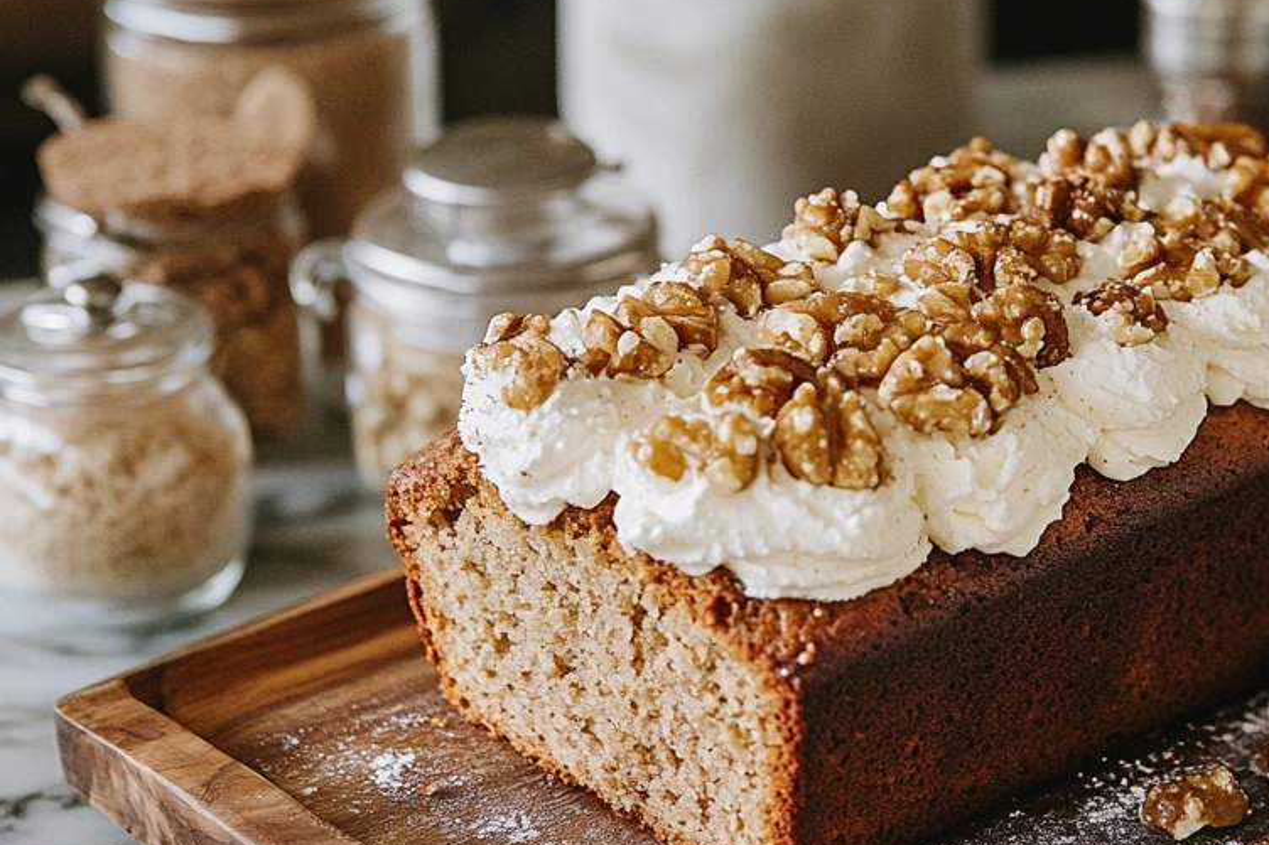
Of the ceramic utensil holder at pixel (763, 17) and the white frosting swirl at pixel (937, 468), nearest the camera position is the white frosting swirl.
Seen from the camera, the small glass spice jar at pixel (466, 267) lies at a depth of 79 cm.
